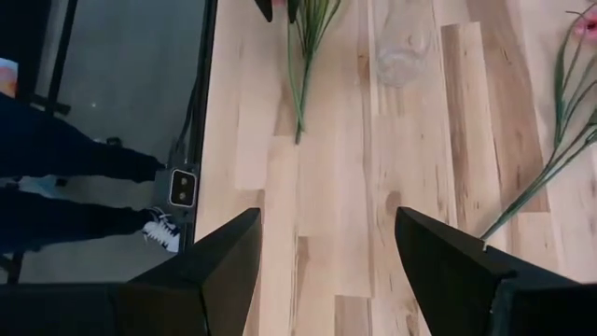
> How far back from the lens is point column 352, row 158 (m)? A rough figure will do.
0.37 meters.
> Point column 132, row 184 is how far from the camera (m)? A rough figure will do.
1.42 meters.
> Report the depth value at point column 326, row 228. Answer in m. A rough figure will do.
0.36 meters.
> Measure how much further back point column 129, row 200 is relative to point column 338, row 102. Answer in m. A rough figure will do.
1.02 meters.
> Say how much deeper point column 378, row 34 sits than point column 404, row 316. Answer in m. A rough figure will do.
0.07 meters.
